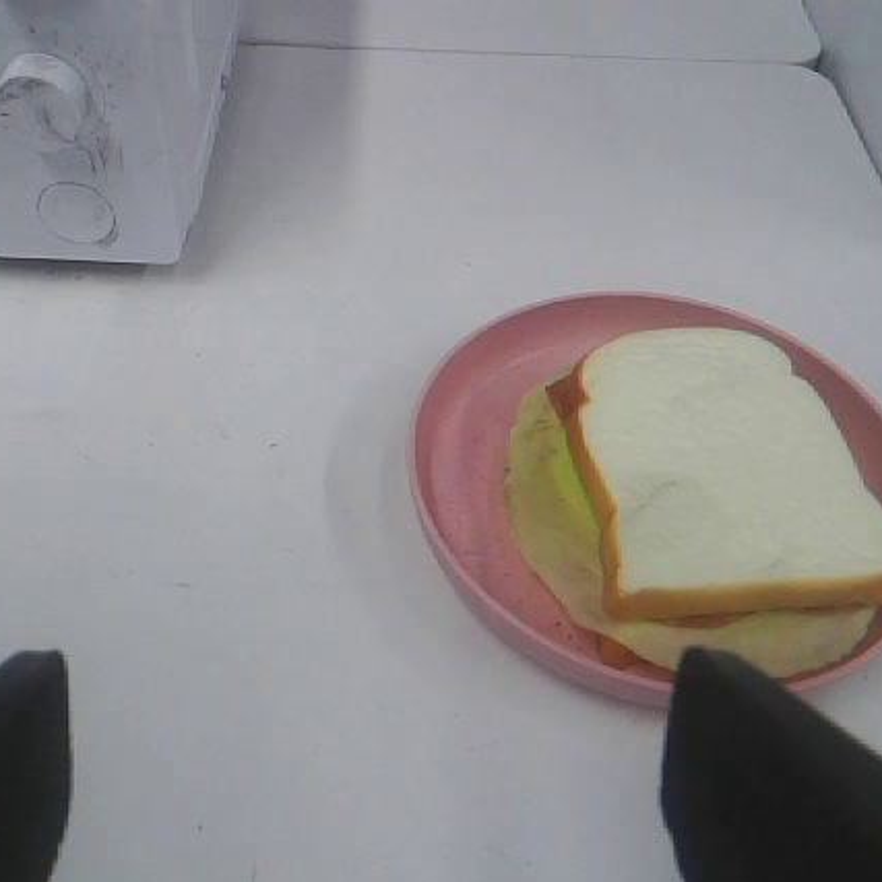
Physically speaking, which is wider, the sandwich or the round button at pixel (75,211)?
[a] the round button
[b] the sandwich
b
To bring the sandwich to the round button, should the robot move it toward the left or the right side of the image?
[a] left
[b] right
a
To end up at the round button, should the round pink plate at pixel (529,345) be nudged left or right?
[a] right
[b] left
b
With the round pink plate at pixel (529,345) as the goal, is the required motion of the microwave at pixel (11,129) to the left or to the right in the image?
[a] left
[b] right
b
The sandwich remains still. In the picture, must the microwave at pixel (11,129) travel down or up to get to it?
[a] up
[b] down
b
